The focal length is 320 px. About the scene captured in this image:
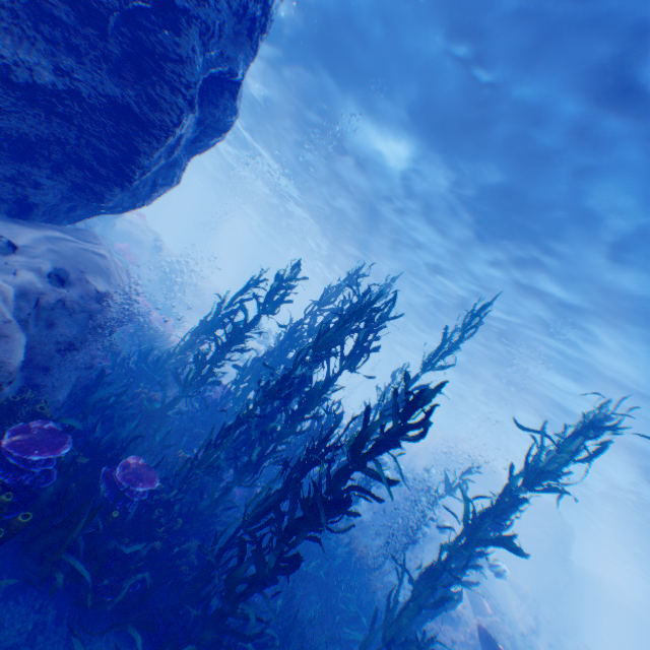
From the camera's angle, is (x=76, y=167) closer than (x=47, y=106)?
No

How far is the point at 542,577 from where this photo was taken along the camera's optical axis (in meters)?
28.6

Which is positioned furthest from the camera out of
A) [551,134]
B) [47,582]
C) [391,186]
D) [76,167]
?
[391,186]

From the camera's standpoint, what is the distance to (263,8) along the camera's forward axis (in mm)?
5566

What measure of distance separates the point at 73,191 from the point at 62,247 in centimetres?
130

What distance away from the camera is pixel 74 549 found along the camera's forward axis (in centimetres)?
471

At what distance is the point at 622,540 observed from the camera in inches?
1380

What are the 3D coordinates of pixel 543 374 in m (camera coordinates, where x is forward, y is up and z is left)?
(18.22, -2.76, -12.27)

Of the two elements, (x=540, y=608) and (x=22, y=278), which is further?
(x=540, y=608)

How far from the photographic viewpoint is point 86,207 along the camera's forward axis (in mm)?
6828

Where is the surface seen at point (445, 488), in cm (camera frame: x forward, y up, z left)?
(1010, -507, -374)

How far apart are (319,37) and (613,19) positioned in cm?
866

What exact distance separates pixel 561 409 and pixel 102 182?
24.9 metres

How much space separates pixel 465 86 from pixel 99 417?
1202 cm

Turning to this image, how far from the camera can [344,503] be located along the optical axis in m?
4.89

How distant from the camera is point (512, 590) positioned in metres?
23.7

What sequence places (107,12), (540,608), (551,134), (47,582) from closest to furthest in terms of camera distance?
1. (47,582)
2. (107,12)
3. (551,134)
4. (540,608)

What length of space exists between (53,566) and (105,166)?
6366 mm

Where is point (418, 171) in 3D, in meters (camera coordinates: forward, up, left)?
(12.63, 5.98, -3.65)

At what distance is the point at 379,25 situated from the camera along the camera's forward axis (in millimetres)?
9117

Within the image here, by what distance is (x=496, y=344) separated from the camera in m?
19.8

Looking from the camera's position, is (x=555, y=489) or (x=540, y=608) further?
(x=540, y=608)

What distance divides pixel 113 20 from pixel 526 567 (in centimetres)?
4177
